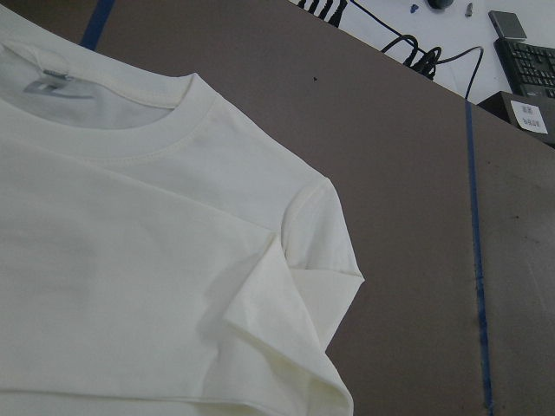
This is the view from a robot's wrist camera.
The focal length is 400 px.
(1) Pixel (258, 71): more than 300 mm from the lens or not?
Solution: Yep
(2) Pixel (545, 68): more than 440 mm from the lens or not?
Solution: Yep
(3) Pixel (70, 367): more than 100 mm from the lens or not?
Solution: Yep
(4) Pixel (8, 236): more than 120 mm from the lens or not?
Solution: Yep
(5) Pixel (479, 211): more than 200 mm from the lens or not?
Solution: Yep
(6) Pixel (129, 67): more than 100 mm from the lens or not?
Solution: Yep
